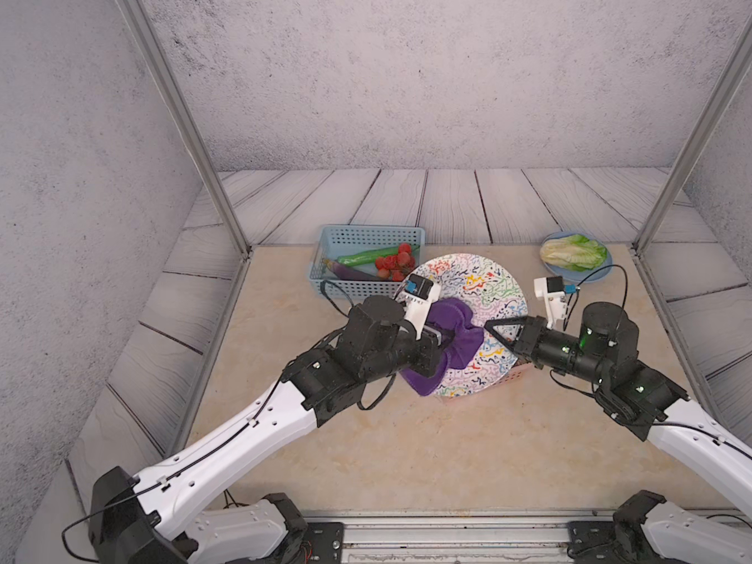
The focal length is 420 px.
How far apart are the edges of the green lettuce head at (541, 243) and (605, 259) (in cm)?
17.7
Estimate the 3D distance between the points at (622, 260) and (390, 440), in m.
0.821
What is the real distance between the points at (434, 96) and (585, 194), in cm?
49.8
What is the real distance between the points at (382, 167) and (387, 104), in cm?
16.7
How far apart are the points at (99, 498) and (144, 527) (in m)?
0.059
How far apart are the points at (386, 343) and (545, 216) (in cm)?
80.5
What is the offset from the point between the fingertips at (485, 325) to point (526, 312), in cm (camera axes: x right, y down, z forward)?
6.6, -2.4, -1.6
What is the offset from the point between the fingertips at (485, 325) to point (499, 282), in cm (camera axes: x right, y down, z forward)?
2.8, -7.2, 2.4
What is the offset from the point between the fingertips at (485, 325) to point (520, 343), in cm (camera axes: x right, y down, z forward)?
3.9, 1.7, -8.2
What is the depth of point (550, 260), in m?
1.149
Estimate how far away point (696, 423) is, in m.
0.500
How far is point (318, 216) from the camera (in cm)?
119.4
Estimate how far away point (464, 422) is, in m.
0.901
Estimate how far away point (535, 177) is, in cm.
110.2
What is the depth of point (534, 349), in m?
0.625
